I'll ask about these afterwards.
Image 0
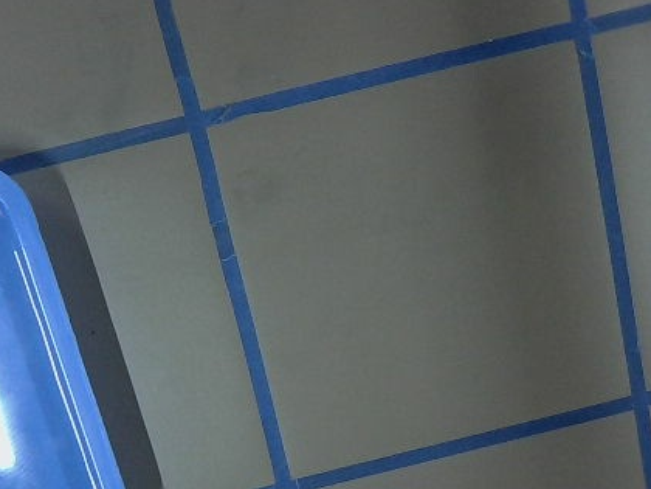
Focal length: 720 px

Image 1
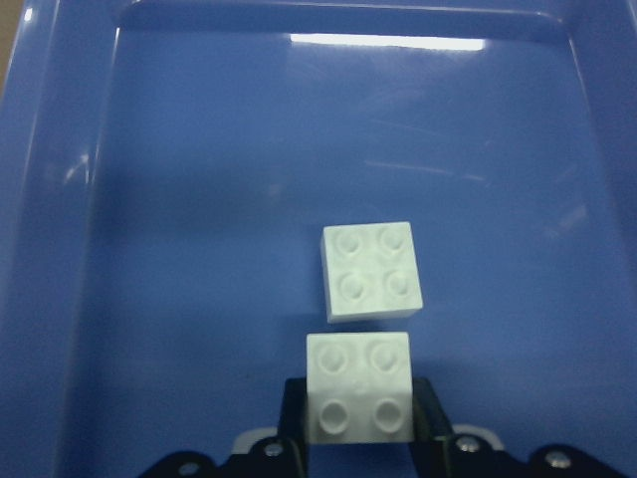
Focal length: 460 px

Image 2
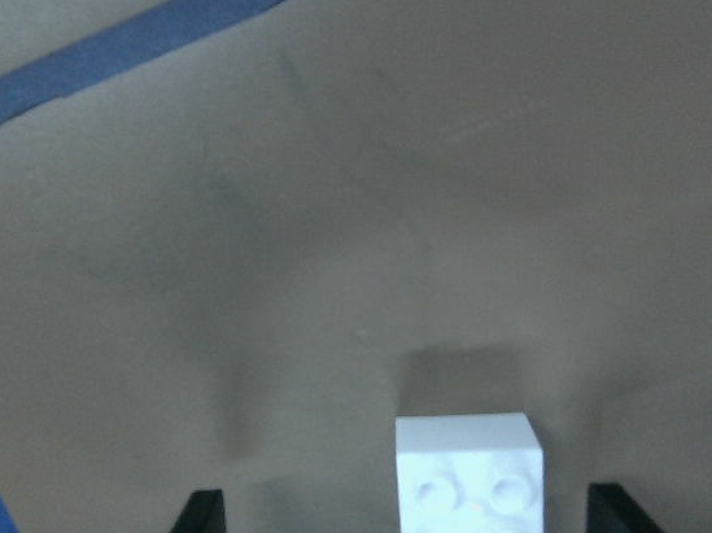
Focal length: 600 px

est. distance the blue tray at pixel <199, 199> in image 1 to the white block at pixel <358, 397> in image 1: 10.0 cm.
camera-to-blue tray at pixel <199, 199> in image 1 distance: 18.6 cm.
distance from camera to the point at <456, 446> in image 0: 46.9 cm.
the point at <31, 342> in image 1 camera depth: 15.0 cm.
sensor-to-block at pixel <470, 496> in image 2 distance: 13.1 cm.
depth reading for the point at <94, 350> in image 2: 15.1 cm.
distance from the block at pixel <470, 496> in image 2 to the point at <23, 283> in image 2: 11.8 cm.
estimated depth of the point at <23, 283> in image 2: 14.9 cm.
